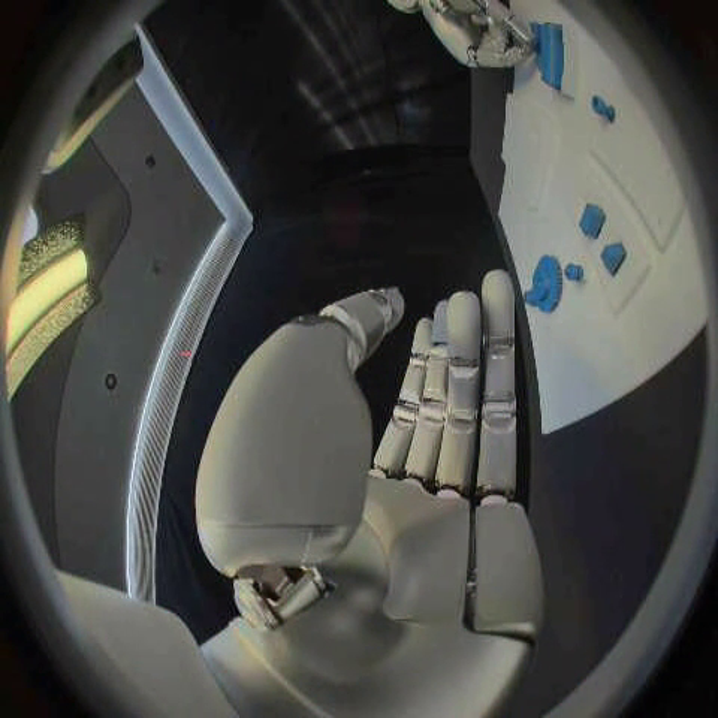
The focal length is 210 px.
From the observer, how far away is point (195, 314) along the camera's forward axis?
3.947ft

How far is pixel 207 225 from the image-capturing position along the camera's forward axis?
1253 millimetres

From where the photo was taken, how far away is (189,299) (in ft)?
3.792

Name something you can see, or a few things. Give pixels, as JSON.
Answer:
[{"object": "board", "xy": [645, 299]}]

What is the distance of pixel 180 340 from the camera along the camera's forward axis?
109.1cm

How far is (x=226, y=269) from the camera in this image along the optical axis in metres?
1.452
